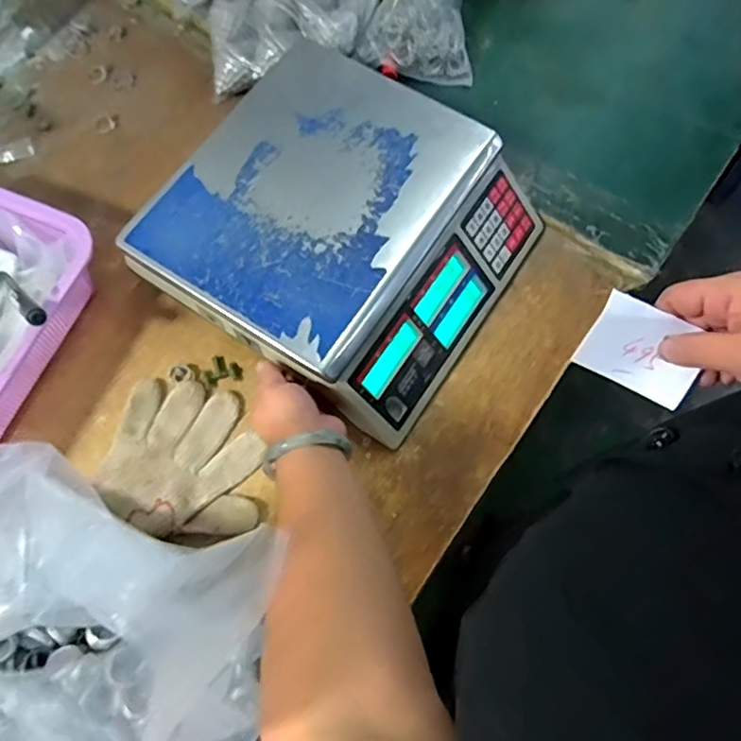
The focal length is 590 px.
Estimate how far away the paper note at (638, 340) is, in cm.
37.7
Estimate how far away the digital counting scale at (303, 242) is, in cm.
55.2
